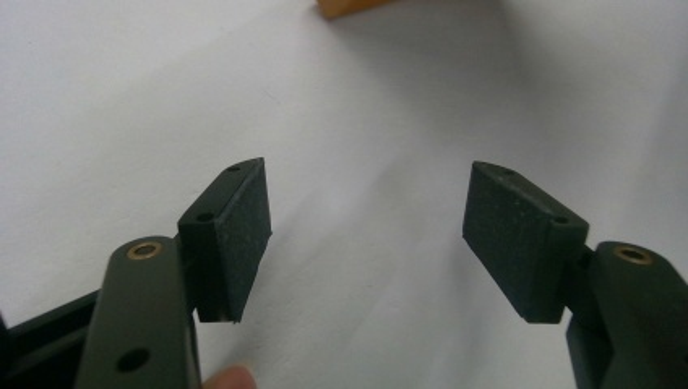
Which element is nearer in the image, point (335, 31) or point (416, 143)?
point (416, 143)

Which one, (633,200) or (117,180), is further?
(633,200)

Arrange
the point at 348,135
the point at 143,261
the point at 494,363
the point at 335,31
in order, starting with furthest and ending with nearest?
1. the point at 335,31
2. the point at 348,135
3. the point at 494,363
4. the point at 143,261

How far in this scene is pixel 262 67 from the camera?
0.523 ft

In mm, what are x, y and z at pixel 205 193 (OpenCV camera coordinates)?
(-32, 0, 81)

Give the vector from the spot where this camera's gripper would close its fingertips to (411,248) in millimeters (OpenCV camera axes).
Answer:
(20, 24, 20)

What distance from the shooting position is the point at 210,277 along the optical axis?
0.238 feet

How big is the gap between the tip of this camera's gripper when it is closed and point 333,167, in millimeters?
33

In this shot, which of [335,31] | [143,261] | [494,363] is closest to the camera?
[143,261]

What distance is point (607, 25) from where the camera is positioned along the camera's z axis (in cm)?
21.0

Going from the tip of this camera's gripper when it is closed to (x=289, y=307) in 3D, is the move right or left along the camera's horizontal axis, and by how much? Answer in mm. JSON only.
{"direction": "left", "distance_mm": 22}

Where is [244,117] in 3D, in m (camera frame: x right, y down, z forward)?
(-0.041, -0.032, 0.145)

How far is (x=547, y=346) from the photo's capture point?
4.62 inches

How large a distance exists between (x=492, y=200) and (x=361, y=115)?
7.8cm

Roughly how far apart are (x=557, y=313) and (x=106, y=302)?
0.289 ft

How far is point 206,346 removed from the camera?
0.338ft

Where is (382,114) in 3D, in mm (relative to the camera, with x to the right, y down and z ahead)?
(17, -36, 156)

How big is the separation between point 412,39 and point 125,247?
16.6 cm

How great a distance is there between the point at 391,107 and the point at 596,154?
0.319ft

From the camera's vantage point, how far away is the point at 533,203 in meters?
0.08

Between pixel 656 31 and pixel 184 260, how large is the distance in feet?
0.95

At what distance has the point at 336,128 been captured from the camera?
0.487ft

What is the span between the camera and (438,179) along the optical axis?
14.3 cm

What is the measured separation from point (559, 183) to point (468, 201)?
7.3cm

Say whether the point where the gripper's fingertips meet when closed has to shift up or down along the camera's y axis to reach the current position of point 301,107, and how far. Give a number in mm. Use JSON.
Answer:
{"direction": "up", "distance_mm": 33}

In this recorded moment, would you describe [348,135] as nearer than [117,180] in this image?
No

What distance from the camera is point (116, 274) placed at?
0.06 metres
